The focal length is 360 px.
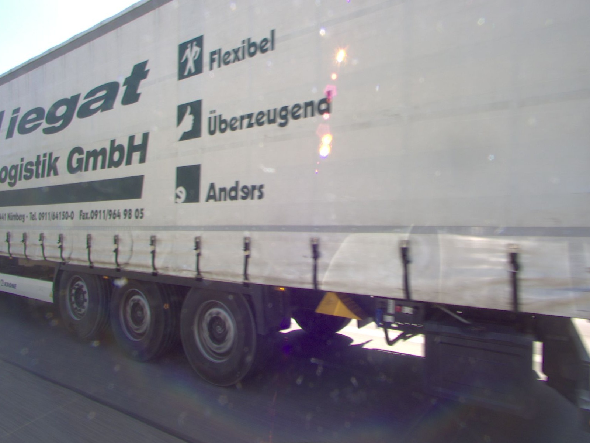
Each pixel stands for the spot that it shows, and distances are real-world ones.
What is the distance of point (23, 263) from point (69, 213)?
130 inches

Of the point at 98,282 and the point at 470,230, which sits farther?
the point at 98,282

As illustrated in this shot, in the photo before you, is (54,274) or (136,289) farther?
(54,274)

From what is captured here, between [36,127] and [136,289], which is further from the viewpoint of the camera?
[36,127]

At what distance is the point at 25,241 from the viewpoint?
18.5 ft

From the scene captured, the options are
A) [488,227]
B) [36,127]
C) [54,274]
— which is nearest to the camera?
[488,227]

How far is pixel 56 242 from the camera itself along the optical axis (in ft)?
16.9

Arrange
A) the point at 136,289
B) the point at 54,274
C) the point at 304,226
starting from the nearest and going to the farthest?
the point at 304,226
the point at 136,289
the point at 54,274

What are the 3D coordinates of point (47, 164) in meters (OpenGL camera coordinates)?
(-3.61, 0.79, -5.36)

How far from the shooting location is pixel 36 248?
18.1 ft

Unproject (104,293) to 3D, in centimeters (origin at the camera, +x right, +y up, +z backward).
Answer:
(-246, -90, -472)

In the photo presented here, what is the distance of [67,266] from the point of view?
623 centimetres

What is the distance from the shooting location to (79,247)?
4.83m

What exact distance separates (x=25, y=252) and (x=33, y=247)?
255 millimetres

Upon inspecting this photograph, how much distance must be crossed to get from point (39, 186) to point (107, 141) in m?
1.79

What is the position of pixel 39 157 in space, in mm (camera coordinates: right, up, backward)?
(-3800, 918, -5495)

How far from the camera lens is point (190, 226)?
364 cm

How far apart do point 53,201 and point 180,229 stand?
2783mm

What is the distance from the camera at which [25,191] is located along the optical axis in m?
5.72

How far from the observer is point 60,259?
513 cm

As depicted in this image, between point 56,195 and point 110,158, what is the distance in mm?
1366

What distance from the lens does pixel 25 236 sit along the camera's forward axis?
562 centimetres

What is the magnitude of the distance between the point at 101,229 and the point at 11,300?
541 centimetres
